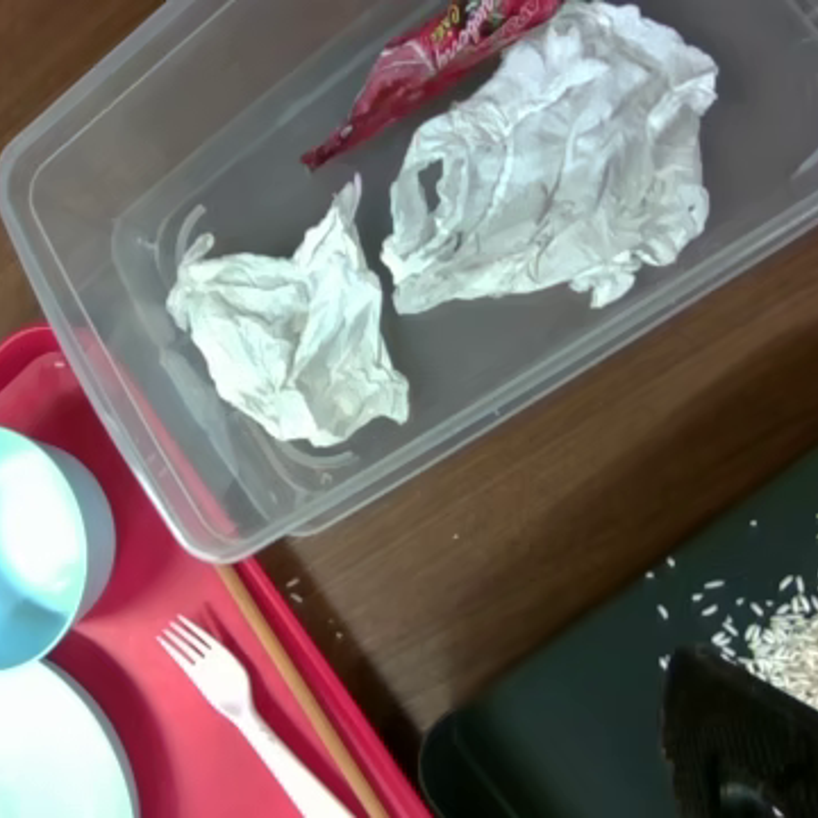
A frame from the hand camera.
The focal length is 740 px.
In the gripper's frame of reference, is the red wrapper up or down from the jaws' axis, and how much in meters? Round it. up by 0.08 metres
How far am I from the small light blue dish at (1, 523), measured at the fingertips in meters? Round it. 0.35 metres
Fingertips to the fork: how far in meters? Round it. 0.28 metres
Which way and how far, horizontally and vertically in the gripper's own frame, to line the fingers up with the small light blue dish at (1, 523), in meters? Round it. left by 0.17 metres and down by 0.15 metres
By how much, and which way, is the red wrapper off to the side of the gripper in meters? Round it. right by 0.05 metres
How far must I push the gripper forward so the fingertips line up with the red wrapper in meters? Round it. 0.28 metres
